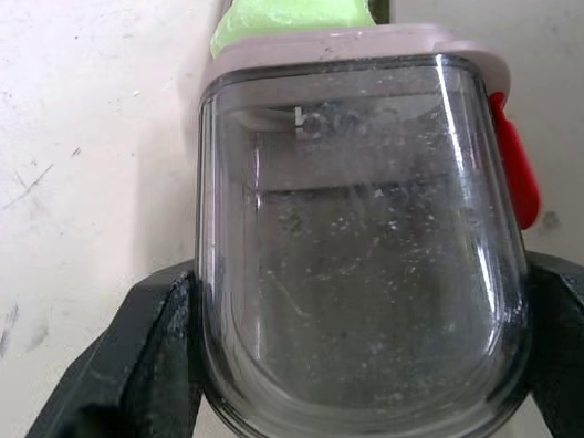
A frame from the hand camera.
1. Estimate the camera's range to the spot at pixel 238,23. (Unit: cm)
It's 11.4 centimeters away.
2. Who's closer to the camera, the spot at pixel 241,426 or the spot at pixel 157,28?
Looks like the spot at pixel 241,426.
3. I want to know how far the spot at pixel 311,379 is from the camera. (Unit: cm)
I'd estimate 7.4 centimeters.
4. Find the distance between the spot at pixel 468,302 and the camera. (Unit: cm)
7.3 centimeters from the camera.
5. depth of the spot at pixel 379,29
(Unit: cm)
Close to 9.3 centimeters.
